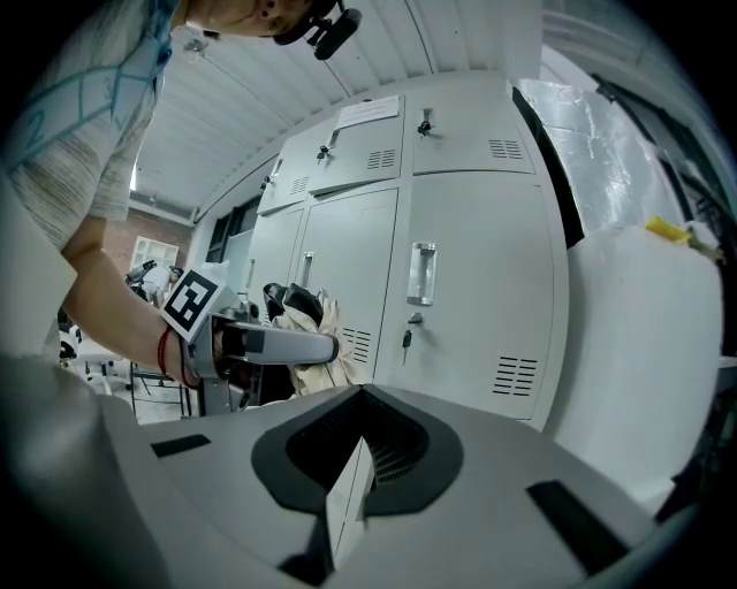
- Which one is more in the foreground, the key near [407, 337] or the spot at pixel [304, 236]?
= key near [407, 337]
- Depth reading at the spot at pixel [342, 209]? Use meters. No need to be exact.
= 0.39
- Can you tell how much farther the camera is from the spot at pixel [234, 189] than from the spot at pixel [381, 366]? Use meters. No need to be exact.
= 1.47
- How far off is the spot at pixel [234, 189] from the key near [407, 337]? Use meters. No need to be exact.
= 2.80
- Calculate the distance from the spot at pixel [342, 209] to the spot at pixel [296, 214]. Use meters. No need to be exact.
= 0.17
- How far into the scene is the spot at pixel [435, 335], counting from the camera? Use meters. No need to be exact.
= 0.26
